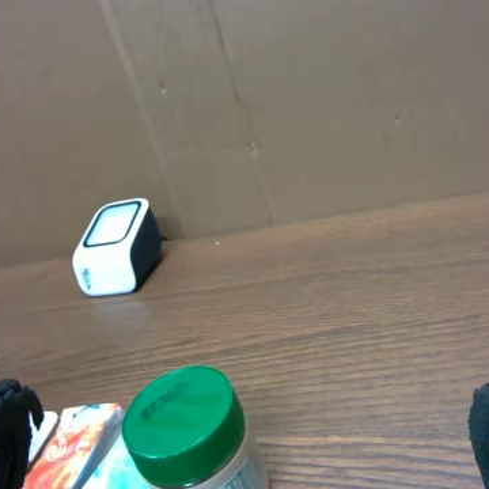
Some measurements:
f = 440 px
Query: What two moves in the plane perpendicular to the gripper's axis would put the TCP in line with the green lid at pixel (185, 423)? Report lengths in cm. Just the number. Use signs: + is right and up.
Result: [-4.1, -11.5]
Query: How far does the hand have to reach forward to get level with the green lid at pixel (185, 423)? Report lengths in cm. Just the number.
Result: 10.3
